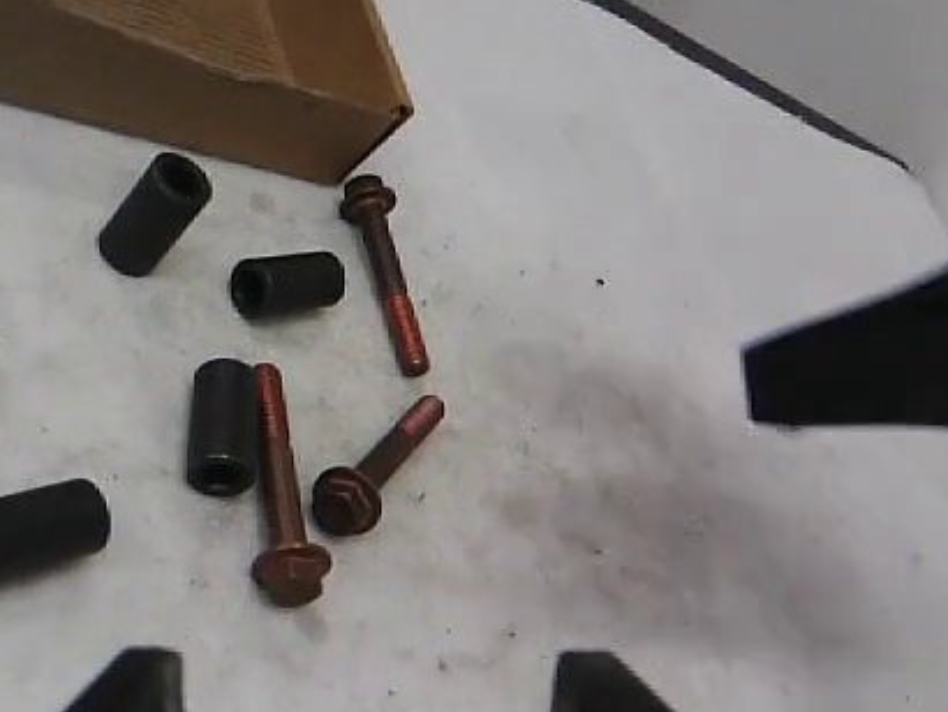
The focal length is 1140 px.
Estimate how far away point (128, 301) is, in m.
0.312
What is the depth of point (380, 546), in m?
0.323
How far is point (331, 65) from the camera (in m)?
0.403
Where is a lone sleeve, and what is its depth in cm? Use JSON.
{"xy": [21, 535], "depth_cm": 23.9}
